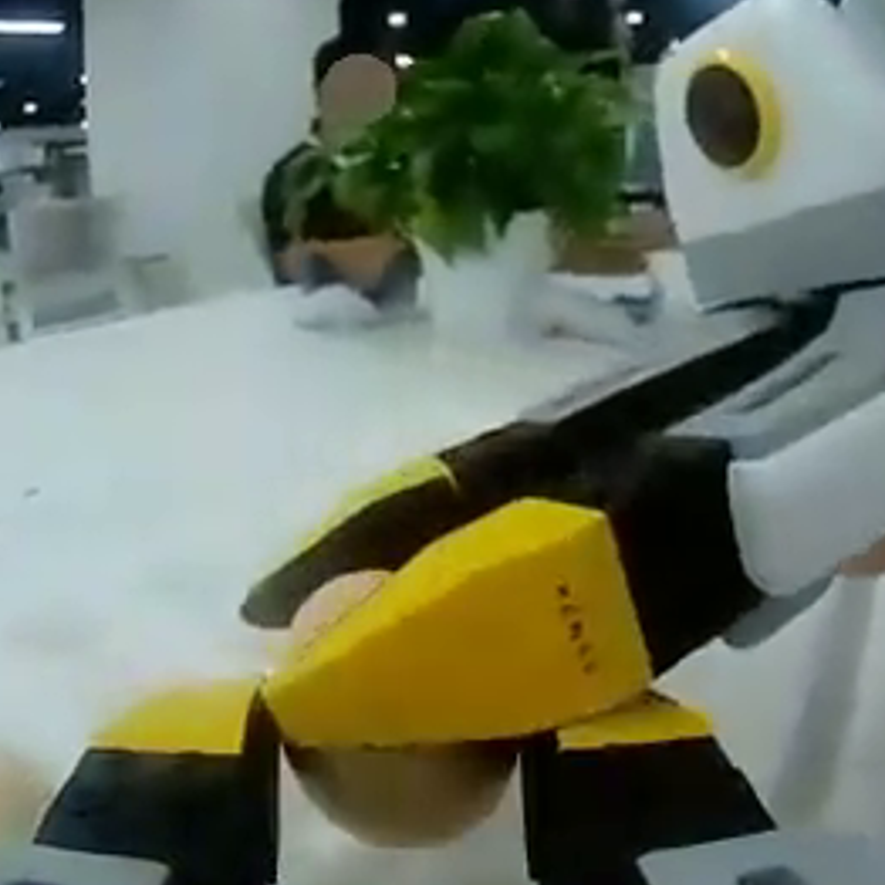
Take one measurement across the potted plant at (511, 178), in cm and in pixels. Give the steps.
True size ~ 24.5 cm
Edges: (403, 83), (575, 235)
Size in pixels = sqrt((575 - 403)**2 + (235 - 83)**2) = 230 px
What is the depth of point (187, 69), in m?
3.164
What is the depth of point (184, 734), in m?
0.086
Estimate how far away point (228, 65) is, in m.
3.227
